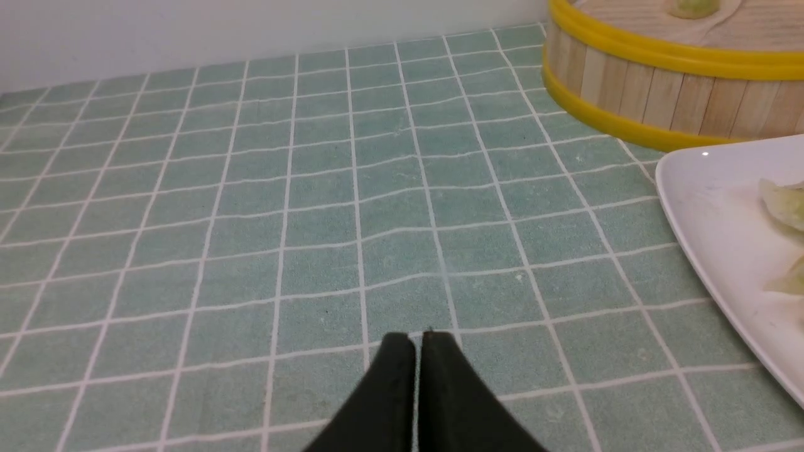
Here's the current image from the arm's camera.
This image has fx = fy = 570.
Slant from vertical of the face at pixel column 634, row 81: 10°
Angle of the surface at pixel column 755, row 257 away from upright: 89°
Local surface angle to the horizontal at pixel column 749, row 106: 86°
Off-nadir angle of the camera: 49°
